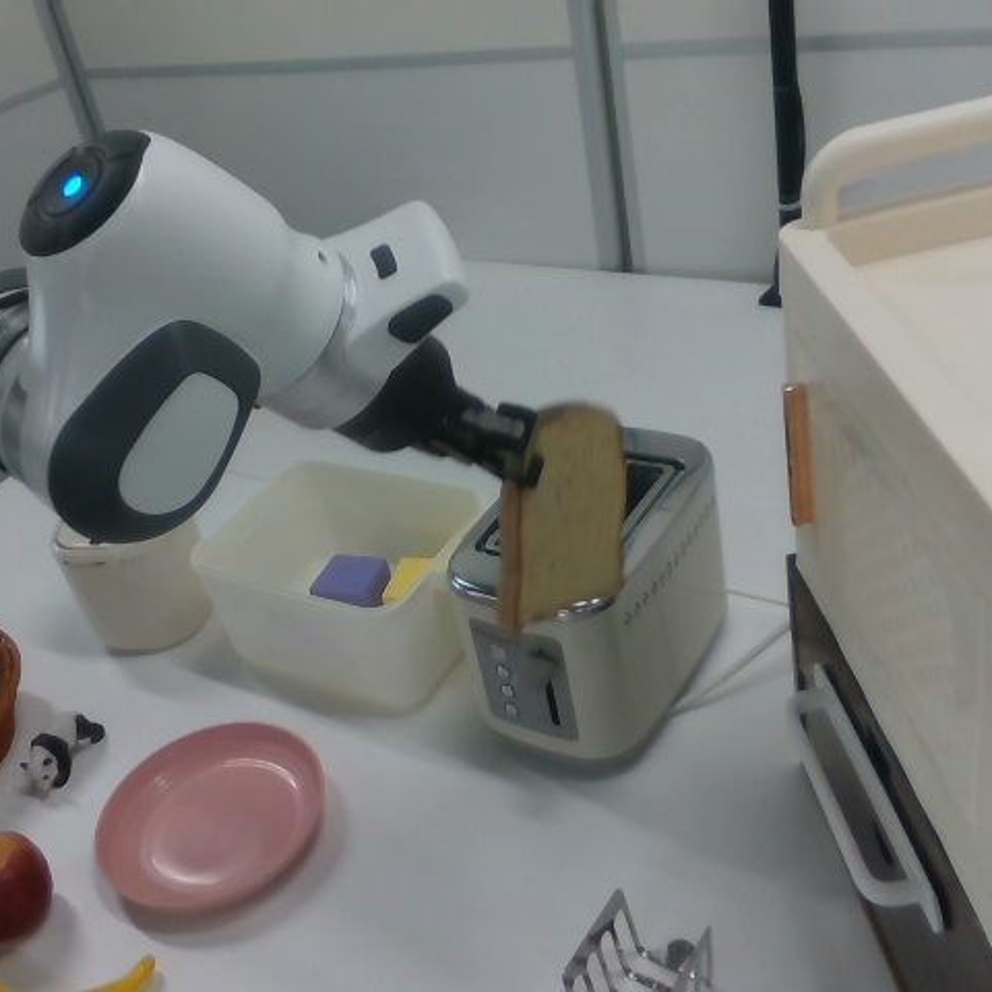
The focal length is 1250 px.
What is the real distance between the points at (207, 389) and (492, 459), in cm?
23.8
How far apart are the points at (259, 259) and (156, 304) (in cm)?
5.3
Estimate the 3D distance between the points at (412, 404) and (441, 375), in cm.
2.6
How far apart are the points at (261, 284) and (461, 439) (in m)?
0.191
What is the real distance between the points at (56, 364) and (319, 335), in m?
0.126
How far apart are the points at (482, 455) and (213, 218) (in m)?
0.254
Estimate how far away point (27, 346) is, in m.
0.590
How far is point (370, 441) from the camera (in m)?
0.684
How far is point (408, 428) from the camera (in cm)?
67.9
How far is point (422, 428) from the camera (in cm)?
68.3
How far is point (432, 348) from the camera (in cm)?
68.0
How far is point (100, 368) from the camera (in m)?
0.548
